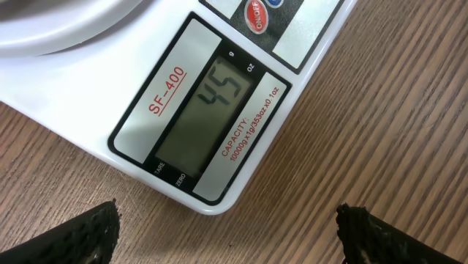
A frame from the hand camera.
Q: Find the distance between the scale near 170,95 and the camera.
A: About 10.1 centimeters
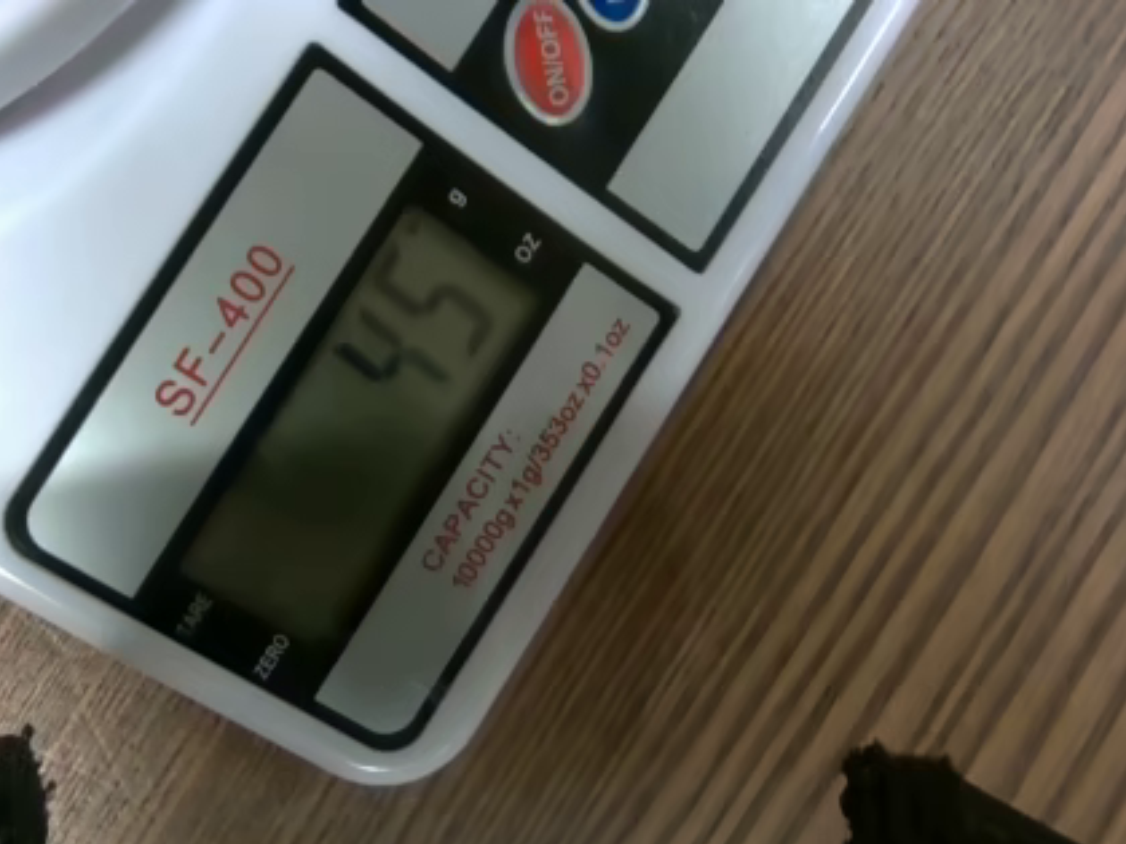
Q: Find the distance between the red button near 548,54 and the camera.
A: About 10.7 centimeters
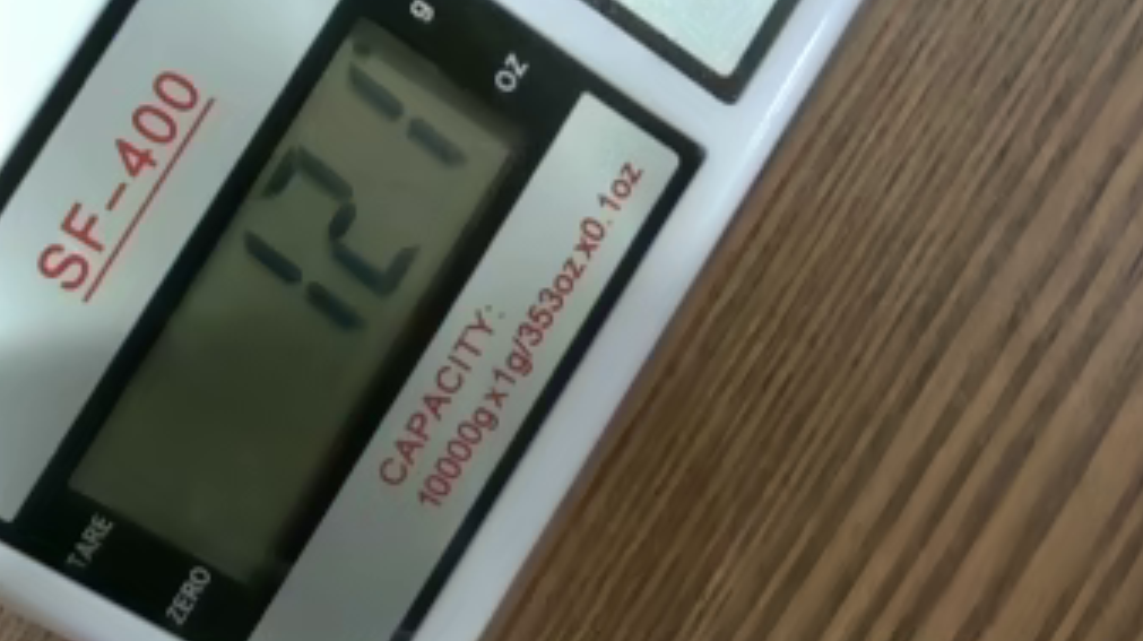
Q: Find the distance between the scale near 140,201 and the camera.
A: About 10.1 centimeters
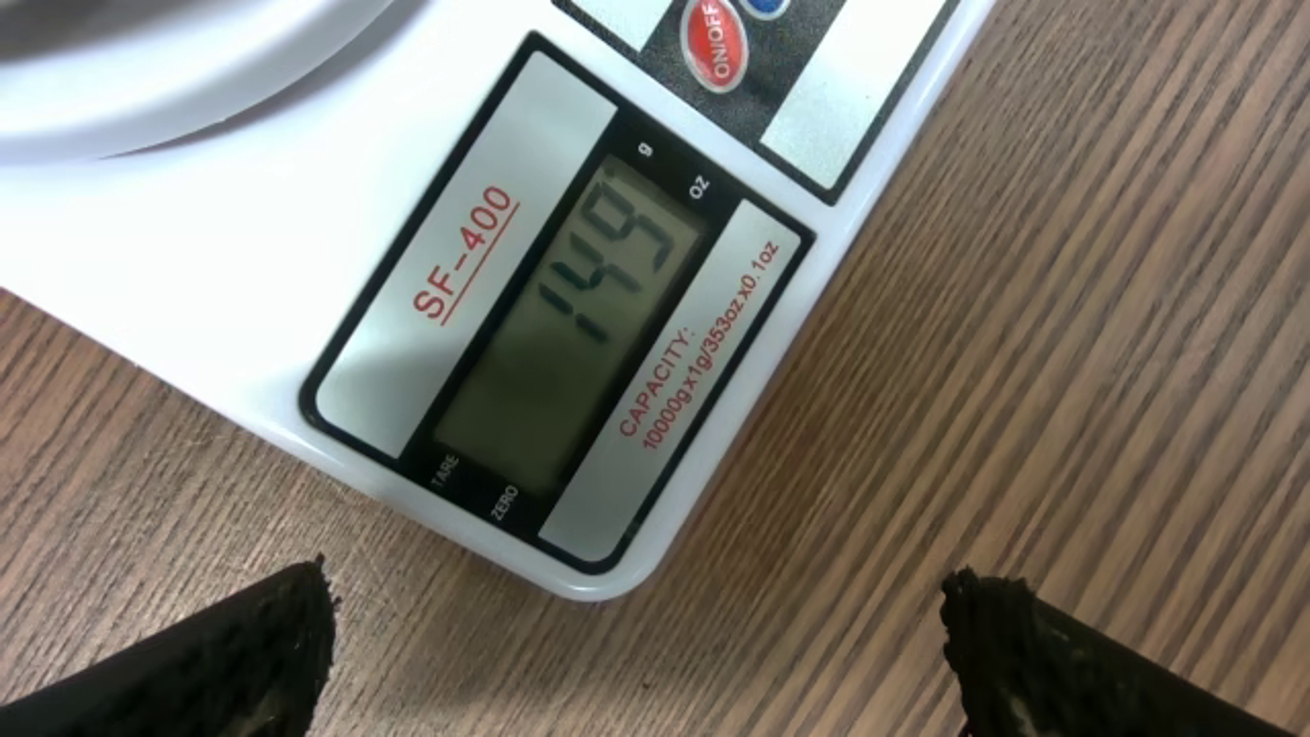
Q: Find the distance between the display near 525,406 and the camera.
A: About 10.4 centimeters
